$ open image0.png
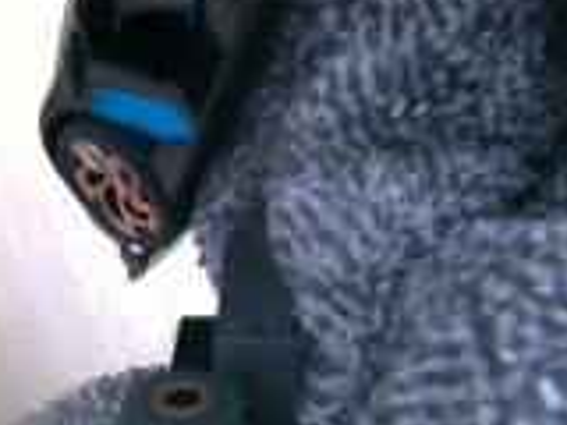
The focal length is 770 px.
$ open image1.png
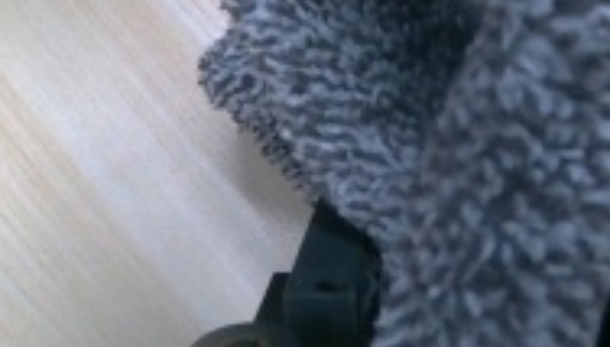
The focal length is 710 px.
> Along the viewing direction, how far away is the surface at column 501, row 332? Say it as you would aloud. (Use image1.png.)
Seven centimetres
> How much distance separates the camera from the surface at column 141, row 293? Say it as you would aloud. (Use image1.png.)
Thirteen centimetres
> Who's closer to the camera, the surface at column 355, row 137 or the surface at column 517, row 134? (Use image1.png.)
The surface at column 517, row 134
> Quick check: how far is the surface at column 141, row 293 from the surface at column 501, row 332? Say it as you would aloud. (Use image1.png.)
Eight centimetres
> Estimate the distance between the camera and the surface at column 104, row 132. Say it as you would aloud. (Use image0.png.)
Ten centimetres
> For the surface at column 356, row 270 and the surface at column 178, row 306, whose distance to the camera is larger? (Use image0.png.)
The surface at column 178, row 306
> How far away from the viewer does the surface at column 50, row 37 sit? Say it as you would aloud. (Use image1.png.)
Fifteen centimetres
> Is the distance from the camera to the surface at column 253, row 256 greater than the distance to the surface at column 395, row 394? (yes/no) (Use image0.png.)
Yes
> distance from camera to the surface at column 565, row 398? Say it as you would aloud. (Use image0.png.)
Six centimetres
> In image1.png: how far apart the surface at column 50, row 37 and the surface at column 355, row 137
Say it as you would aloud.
Nine centimetres
